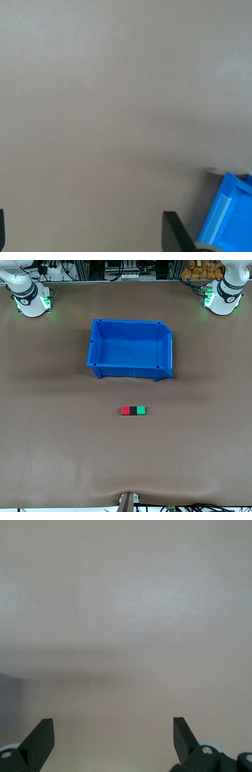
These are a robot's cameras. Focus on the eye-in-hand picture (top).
* **the spot at pixel (x=241, y=133) z-depth:** 0.644 meters.
* **measured depth of the spot at pixel (x=108, y=109):** 0.626 meters.
* **the spot at pixel (x=168, y=201) camera depth:** 0.673 meters.
* **the spot at pixel (x=65, y=113) camera range:** 0.623 meters.
* **the spot at pixel (x=150, y=63) observed depth:** 0.606 meters.
